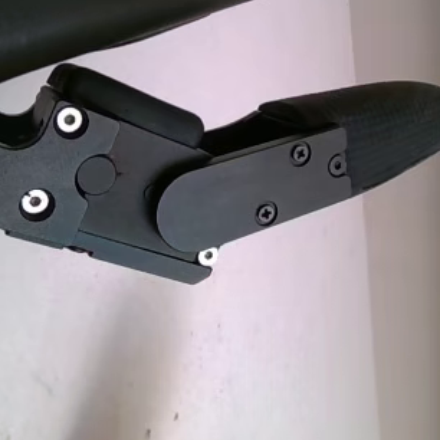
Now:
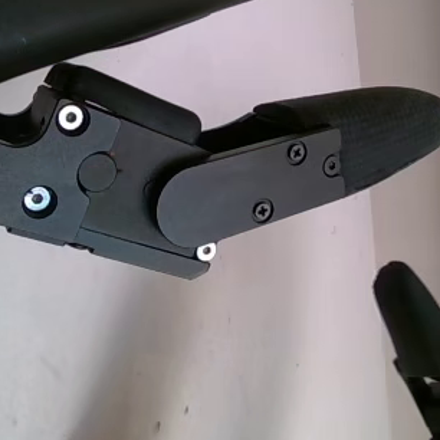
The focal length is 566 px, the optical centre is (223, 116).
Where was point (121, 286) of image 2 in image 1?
[113, 301]
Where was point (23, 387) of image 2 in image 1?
[16, 404]
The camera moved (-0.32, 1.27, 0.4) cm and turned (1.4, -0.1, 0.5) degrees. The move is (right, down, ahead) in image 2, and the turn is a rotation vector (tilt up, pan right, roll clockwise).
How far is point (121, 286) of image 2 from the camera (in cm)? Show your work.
In image 1: (113, 301)
Lens distortion: small
Without the rotation = (113, 301) rotated by (-1.4, 0.1, -0.5) degrees = (115, 317)
Parallax in y = 317 − 286 = 31 px
Pixels from centre = 317 − 116 = 201 px
Depth = (focal length × move down − pixels from centre × move ahead) ÷ parallax = (566 × 1.27 − 201 × 0.4) ÷ 31 = (718.82 − 80.4) ÷ 31 = 638.42 ÷ 31 = 20.6 cm
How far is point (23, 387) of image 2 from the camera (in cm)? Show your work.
In image 1: (16, 404)
Lens distortion: small
Without the rotation = (16, 404) rotated by (-1.4, 0.1, -0.5) degrees = (17, 423)
Parallax in y = 423 − 387 = 36 px
Pixels from centre = 423 − 116 = 307 px
Depth = (focal length × move down − pixels from centre × move ahead) ÷ parallax = (566 × 1.27 − 307 × 0.4) ÷ 36 = (718.82 − 122.8) ÷ 36 = 596.02 ÷ 36 = 16.6 cm
